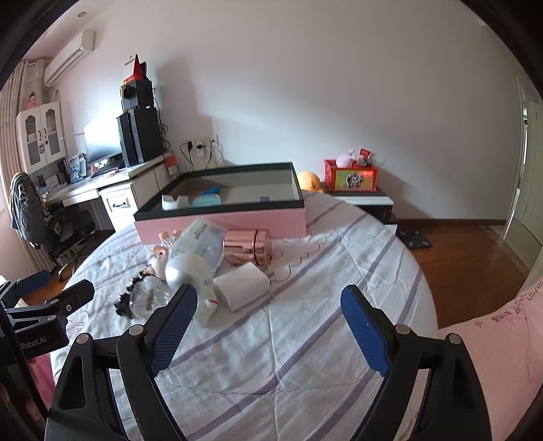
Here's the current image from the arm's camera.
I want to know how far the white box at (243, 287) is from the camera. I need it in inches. 8.0 in
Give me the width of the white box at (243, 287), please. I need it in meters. 0.050 m
